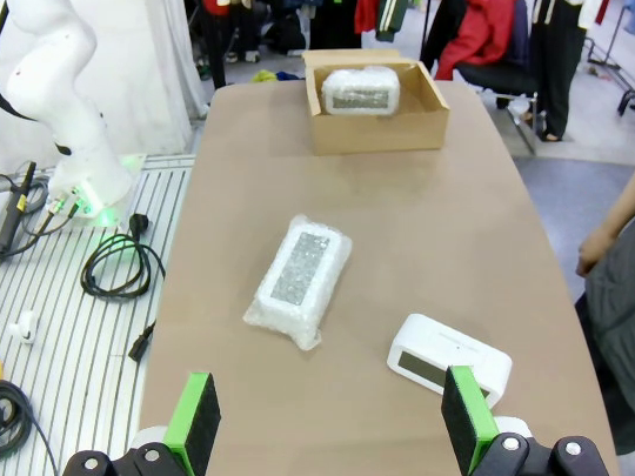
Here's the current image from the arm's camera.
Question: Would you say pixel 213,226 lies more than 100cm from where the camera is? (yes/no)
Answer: no

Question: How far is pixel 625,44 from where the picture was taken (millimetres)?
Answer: Looks like 3381mm.

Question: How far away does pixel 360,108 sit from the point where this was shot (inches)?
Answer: Approximately 32in.

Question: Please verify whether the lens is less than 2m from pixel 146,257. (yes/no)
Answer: yes

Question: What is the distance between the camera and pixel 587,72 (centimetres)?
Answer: The depth is 299cm.

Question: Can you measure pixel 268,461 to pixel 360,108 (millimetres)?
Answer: That's roughly 648mm.

